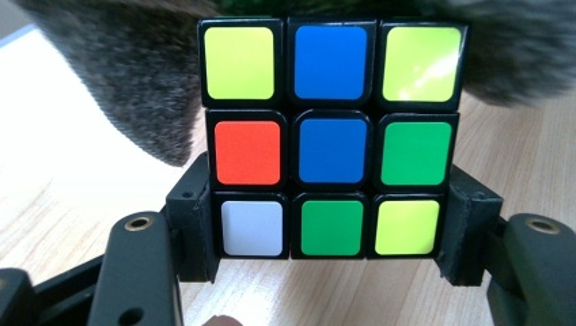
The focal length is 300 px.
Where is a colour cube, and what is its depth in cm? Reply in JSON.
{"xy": [330, 91], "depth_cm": 7.1}
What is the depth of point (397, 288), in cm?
13.5
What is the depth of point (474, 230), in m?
0.074
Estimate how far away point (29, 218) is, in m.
0.189
